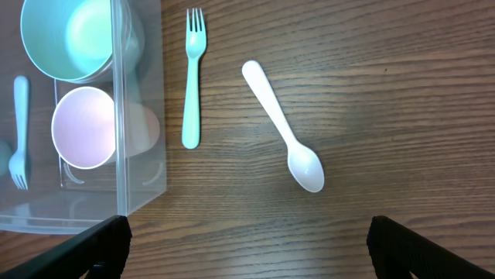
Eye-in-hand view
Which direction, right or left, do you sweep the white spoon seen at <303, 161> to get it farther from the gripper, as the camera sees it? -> Right.
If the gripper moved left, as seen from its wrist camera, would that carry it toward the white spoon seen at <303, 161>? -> No.
